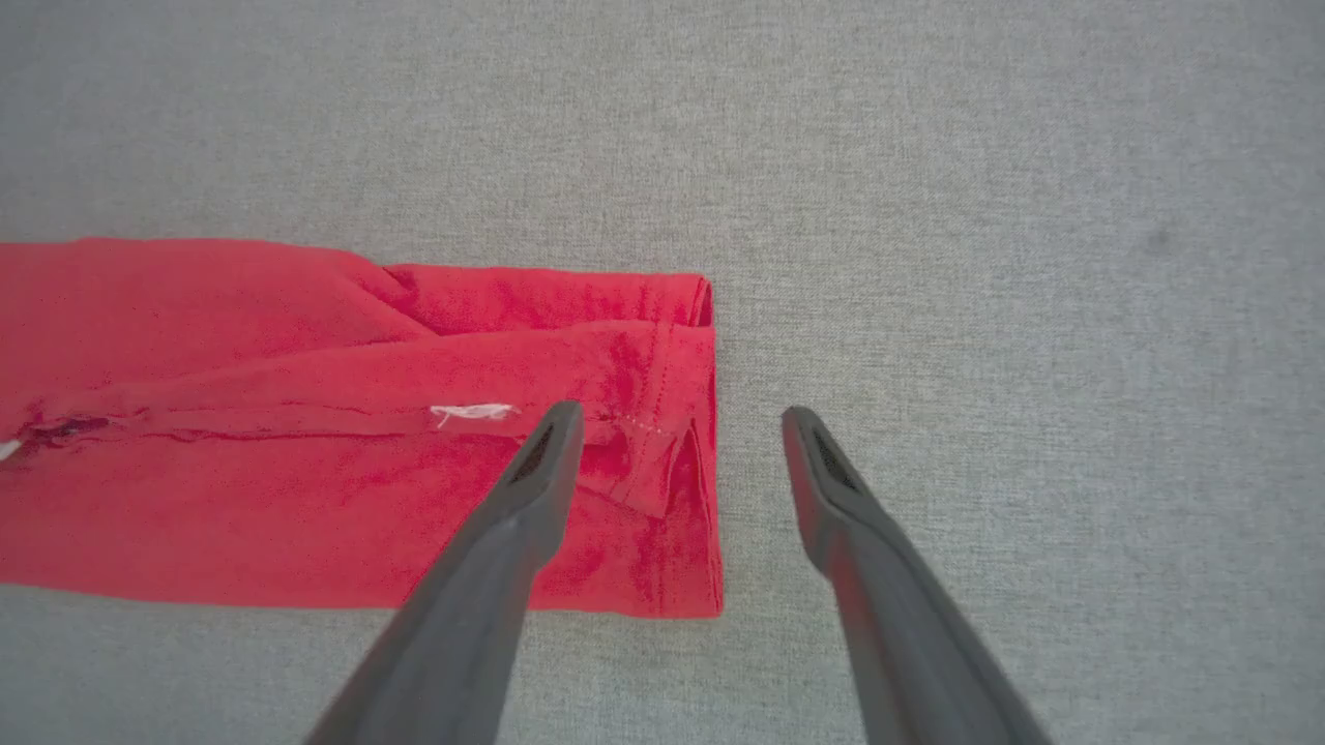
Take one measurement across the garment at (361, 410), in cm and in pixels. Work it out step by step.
Physical size ≈ 12.4 cm
Edge pixels: (356, 605), (365, 260)
Size in the image = √((365 - 356)² + (605 - 260)²) = 345 px
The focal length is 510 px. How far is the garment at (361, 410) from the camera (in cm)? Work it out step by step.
Depth = focal length · physical size / size in the image = 510 · 12.4 / 345 = 18.3 cm
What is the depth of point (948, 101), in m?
0.176
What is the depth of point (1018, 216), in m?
0.166
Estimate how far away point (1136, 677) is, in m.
0.144
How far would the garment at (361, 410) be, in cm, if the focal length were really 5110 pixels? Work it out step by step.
Depth = focal length · physical size / size in the image = 5110 · 12.4 / 345 = 183.7 cm
